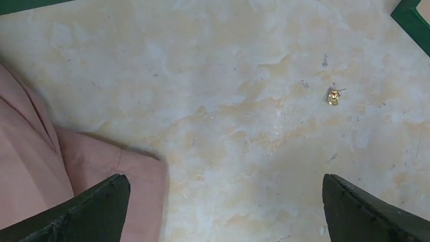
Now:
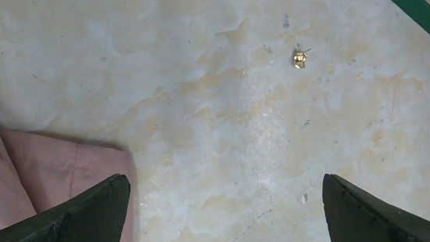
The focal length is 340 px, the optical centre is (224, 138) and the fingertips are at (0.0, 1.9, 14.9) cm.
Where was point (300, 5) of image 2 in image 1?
[339, 48]
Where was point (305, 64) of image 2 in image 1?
[338, 102]
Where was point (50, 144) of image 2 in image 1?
[97, 146]
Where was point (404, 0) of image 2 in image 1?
out of view
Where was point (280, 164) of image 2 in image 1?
[303, 193]
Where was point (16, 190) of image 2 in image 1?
[64, 183]
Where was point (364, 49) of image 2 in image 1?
[395, 95]
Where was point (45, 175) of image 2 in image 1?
[89, 174]
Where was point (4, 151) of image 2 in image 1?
[58, 147]
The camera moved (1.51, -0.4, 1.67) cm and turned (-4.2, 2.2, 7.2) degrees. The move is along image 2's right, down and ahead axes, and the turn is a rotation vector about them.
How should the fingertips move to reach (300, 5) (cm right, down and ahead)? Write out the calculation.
In image 1: (339, 48)
Lens distortion: small, but the shift is too small to rely on once the turn is undone
Depth: about 25.8 cm
Right of the camera = (x - centre x) * depth / focal length = (300 - 224) * 25.8 / 340 = 5.8 cm
Down from the camera = (y - centre y) * depth / focal length = (5 - 138) * 25.8 / 340 = -10.1 cm
Offset = (right, down, depth) - fingertips = (5.8, -10.1, 25.8) - (0.0, 1.9, 14.9) = (5.8, -12.0, 10.9) cm
Would closing now pinch that exact spot? no
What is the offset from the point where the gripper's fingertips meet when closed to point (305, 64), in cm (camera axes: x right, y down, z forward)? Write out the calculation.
In image 1: (338, 102)
Lens distortion: small
Without the rotation = (338, 102) rotated by (4.2, -2.2, -7.2) degrees = (318, 64)
Disparity in x = 318 - 305 = 13 px
Pixels from centre = 318 - 224 = 94 px
Depth = (focal length * move right - pixels from centre * move ahead) / disparity = (340 * 1.51 - 94 * 1.67) / 13 = (513.4 - 156.98) / 13 = 356.42 / 13 = 27.4 cm
Right of the camera = (x - centre x) * depth / focal length = (305 - 224) * 27.4 / 340 = 6.5 cm
Down from the camera = (y - centre y) * depth / focal length = (64 - 138) * 27.4 / 340 = -6.0 cm
Offset = (right, down, depth) - fingertips = (6.5, -6.0, 27.4) - (0.0, 1.9, 14.9) = (6.5, -7.9, 12.5) cm
Would closing now pinch that exact spot? no
